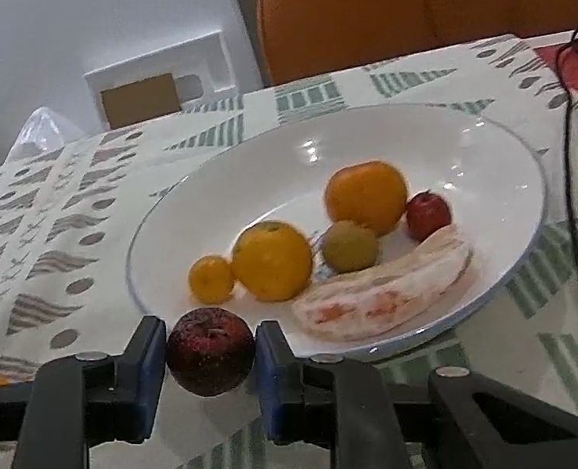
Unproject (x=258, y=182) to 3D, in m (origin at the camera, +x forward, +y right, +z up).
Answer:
(0.350, -0.018, 0.031)

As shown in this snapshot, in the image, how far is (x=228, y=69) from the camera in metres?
1.723

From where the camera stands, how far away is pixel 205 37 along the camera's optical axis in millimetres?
1670

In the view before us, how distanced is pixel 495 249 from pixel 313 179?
5.36 inches

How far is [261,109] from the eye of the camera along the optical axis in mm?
506

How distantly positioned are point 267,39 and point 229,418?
21.23 inches

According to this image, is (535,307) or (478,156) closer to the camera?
(535,307)

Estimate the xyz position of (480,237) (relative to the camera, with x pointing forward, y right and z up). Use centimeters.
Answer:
(26.5, 9.0, -0.2)

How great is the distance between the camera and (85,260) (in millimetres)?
365

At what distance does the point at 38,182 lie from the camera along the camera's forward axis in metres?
0.515

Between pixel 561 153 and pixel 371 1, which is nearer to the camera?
pixel 561 153

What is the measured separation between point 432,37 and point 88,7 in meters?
1.265

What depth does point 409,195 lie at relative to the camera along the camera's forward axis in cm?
32.2

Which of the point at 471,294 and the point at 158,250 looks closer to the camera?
the point at 471,294

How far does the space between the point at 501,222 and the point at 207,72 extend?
1.589 meters

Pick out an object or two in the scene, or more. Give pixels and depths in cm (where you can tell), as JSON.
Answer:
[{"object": "black cable", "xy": [573, 225]}, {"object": "dark red fruit", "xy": [209, 350], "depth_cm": 12.4}, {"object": "plate", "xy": [175, 215], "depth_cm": 32.5}, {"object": "small red fruit", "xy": [427, 215], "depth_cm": 28.3}, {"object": "green fruit", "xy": [350, 246], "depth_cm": 27.2}]

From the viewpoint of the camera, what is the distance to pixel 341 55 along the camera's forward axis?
708 mm

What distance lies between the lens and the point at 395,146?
337mm
